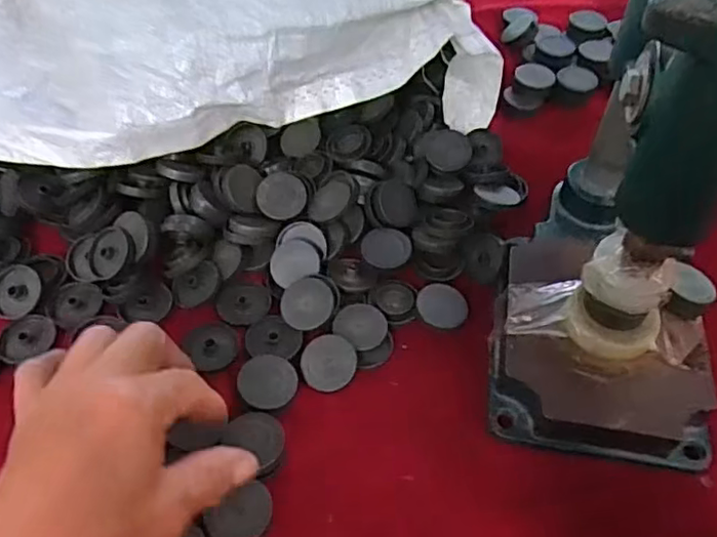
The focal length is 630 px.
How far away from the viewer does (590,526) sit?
308mm

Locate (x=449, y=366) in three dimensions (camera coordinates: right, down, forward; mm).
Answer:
(54, 57, 369)

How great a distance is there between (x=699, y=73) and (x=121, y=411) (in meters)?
0.249

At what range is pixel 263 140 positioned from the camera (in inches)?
18.24

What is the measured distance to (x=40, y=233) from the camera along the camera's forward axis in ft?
1.398

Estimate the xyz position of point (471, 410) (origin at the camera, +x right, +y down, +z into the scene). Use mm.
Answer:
(63, 80, 352)

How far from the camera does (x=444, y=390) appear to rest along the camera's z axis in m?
0.359

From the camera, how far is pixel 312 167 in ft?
1.492

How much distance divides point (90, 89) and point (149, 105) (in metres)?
0.042

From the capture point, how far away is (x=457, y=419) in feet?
1.144

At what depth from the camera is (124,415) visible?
242mm

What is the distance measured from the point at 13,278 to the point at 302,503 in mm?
232

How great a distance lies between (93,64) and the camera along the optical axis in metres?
0.392

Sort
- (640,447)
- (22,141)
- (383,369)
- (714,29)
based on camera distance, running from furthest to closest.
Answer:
(22,141)
(383,369)
(640,447)
(714,29)

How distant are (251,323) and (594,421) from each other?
0.203 meters

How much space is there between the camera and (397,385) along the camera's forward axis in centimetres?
36.1

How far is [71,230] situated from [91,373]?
0.182m

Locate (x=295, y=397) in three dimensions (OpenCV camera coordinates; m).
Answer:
(-0.035, 0.072, 0.352)

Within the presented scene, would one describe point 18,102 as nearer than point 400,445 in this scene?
No

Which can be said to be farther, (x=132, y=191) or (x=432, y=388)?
(x=132, y=191)

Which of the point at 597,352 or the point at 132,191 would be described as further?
the point at 132,191

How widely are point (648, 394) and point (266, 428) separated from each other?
0.203 m

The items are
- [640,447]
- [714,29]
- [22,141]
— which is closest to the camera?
[714,29]
